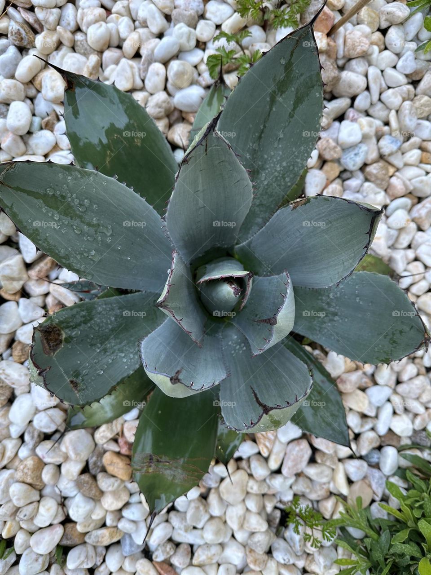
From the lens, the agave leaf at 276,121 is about 45.9 centimetres away.
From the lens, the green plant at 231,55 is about 63.4 centimetres away.
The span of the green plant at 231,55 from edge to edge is 7.5 centimetres.
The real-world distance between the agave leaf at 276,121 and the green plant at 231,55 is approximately 23.3 centimetres.
